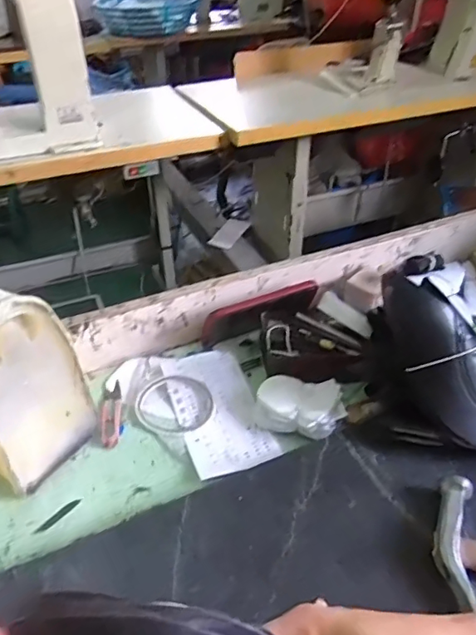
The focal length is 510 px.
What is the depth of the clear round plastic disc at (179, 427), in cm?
60.6
